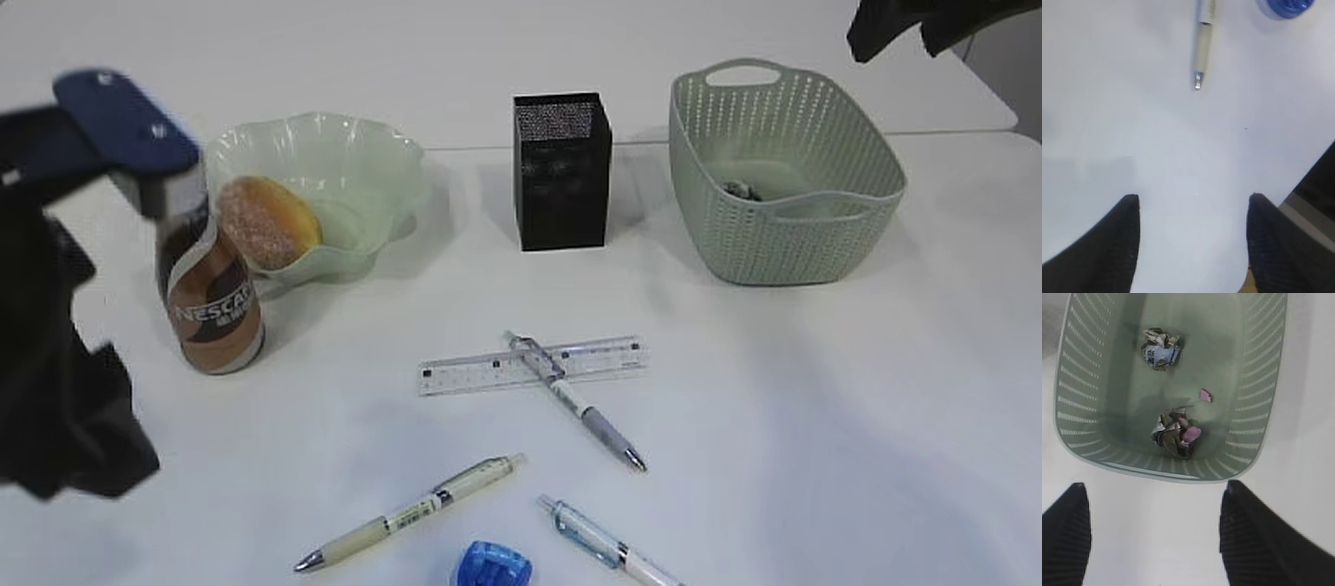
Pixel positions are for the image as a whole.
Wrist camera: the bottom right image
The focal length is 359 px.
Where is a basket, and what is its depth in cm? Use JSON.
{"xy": [1071, 372], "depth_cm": 28.2}
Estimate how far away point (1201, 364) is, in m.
0.34
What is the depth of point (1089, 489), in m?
0.33
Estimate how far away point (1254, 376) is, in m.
0.30
